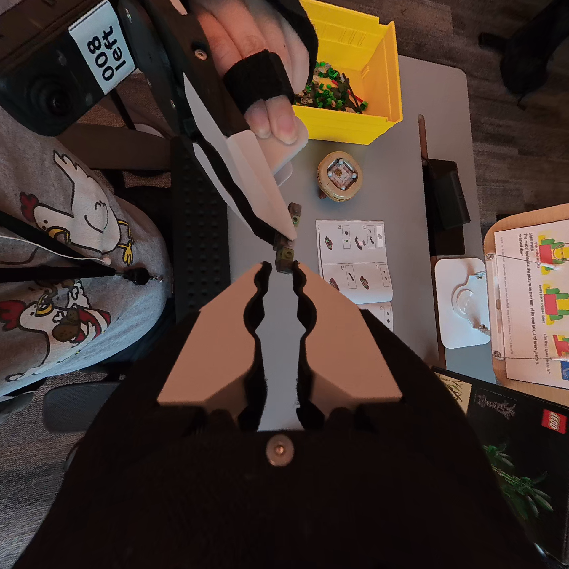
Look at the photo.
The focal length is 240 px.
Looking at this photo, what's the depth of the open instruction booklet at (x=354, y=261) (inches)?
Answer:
21.6 inches.
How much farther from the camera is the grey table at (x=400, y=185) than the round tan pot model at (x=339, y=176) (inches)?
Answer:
3.6 inches.
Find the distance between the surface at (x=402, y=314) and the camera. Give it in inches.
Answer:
22.6 inches.
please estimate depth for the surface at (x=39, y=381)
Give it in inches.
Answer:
22.6 inches.
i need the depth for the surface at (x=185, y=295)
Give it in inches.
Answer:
17.2 inches.
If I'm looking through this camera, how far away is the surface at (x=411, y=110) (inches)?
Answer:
24.3 inches.
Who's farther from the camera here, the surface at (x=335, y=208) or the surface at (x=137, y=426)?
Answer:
The surface at (x=335, y=208).
